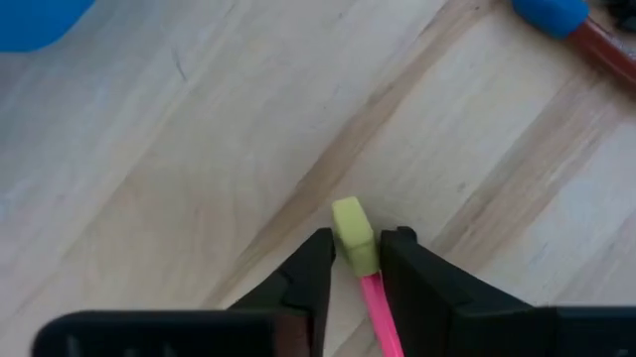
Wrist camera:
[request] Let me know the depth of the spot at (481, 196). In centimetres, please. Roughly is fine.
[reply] Looks like 9 cm.
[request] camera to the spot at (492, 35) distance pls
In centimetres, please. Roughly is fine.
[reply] Somewhere near 8 cm.
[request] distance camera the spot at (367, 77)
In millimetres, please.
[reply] Estimated at 86 mm.
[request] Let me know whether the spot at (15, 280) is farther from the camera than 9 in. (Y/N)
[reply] N
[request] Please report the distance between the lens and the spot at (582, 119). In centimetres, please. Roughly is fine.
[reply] Roughly 8 cm.
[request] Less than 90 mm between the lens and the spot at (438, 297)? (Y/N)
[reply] Y
